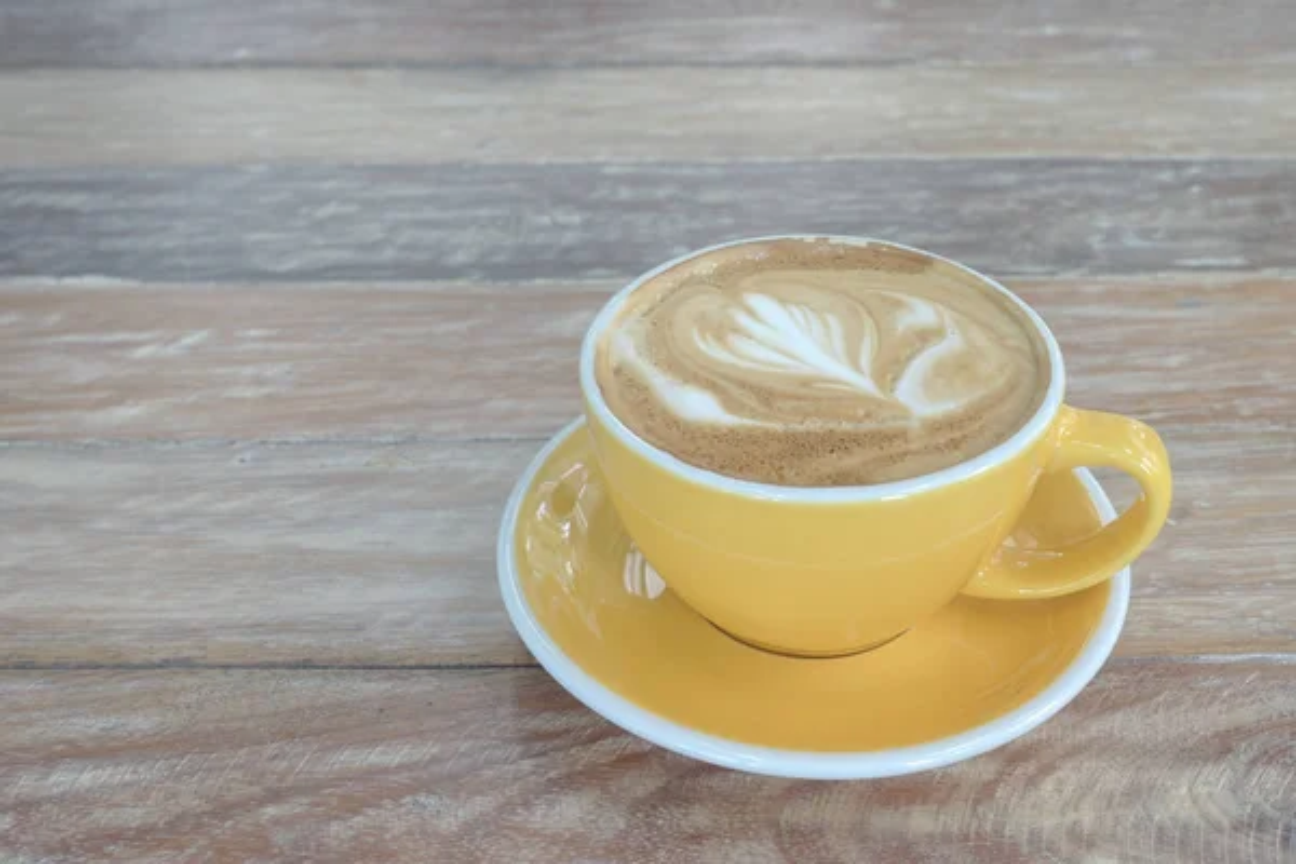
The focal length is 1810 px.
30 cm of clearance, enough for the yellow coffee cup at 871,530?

Yes.

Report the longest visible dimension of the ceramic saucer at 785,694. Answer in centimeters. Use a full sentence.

The real-world length of the ceramic saucer at 785,694 comes to approximately 13.6 cm.

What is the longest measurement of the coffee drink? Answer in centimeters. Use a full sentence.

The object referred to as the coffee drink is roughly 10.8 cm long.

